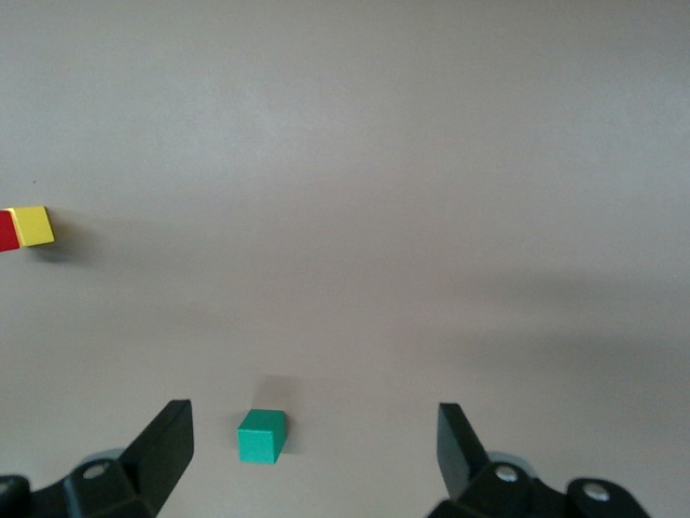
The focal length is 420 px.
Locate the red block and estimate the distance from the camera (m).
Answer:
(8, 231), 0.513 m

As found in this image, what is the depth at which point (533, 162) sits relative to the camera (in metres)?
0.476

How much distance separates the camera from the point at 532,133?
0.470m

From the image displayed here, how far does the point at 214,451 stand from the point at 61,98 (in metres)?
0.524

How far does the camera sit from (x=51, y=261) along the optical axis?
583 millimetres

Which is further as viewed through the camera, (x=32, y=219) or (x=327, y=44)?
(x=32, y=219)

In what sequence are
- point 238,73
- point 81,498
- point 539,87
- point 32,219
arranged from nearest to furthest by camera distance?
1. point 81,498
2. point 539,87
3. point 238,73
4. point 32,219

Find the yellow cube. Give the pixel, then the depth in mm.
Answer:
(32, 227), 543 mm

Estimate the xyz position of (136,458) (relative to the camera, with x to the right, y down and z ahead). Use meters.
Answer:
(-0.058, 0.054, 0.114)

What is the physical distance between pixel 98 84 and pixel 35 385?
45.4 cm

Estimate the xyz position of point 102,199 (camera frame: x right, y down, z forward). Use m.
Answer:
(-0.327, -0.082, 0.554)

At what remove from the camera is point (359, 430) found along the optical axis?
1.870ft

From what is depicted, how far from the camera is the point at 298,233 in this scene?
52.8cm

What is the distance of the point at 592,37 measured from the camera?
444 mm

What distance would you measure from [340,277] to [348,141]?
16.7 centimetres

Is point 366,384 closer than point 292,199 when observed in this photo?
No

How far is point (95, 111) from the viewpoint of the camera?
1.745 feet

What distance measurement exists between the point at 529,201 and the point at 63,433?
74.8 cm

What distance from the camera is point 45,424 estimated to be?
638 mm
